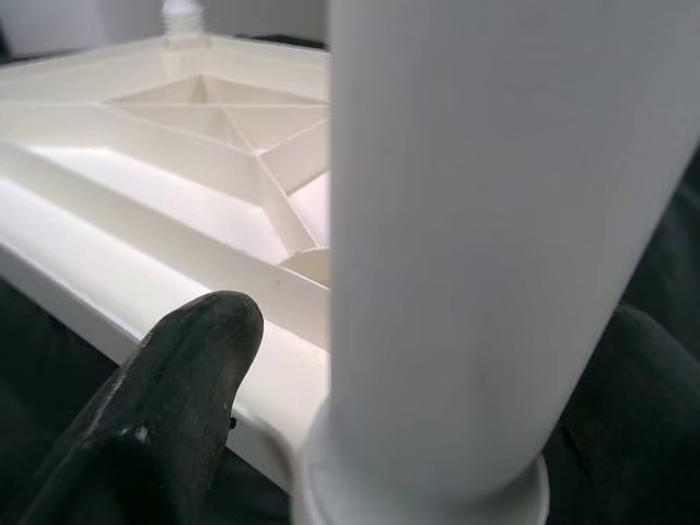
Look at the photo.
### Is the spot at pixel (149,162) or the spot at pixel (79,292) the nearer one? Format: JSON
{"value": "spot at pixel (79,292)"}

### i need the depth for the spot at pixel (573,383)
[cm] Format: JSON
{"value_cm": 6.8}

### I want to know how far the spot at pixel (245,303) is from the camera. [cm] Format: JSON
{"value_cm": 8.8}

### I'd like the distance from the camera to the spot at pixel (440,452). [cm] Format: JSON
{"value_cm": 6.3}

### What's the camera's distance to the spot at pixel (376,503)? [cm] Format: JSON
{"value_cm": 6.9}

### Q: distance between the spot at pixel (79,292) and the spot at pixel (573,383)? [cm] Format: JSON
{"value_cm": 15.8}

